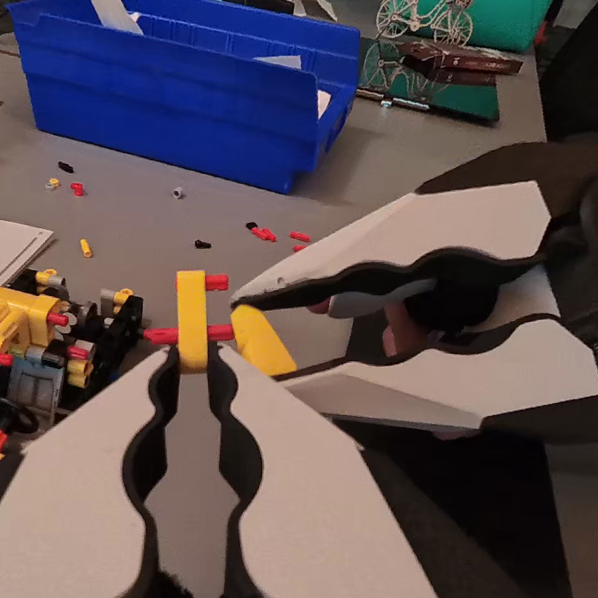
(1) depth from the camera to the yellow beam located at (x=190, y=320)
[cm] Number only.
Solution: 14.9
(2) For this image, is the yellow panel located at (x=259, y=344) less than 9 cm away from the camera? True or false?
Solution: false
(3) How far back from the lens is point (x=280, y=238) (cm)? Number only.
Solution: 45.3
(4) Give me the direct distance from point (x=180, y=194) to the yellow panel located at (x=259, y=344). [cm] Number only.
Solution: 35.3
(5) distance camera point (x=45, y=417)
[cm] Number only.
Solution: 22.2
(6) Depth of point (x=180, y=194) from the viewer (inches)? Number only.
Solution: 18.7
